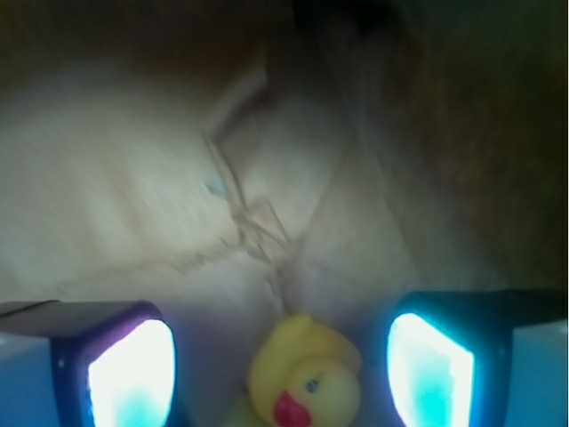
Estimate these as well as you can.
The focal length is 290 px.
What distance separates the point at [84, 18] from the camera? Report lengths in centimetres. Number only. 10.2
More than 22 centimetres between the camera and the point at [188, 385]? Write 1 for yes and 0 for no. 0
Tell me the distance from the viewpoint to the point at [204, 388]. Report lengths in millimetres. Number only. 99
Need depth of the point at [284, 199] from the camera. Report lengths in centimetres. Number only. 10.8
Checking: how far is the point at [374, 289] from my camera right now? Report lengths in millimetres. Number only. 107
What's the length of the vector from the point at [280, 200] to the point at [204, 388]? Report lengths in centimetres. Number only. 7.1
